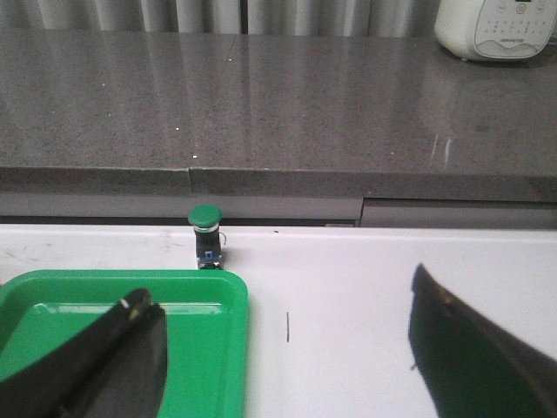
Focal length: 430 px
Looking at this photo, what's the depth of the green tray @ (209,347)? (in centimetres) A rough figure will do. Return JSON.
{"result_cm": 43}

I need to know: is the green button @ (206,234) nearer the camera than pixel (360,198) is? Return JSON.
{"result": true}

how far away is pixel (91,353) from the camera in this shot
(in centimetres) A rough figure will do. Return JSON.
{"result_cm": 8}

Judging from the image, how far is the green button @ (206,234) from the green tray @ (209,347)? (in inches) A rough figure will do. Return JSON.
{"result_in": 5}

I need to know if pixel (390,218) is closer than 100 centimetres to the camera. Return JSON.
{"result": true}

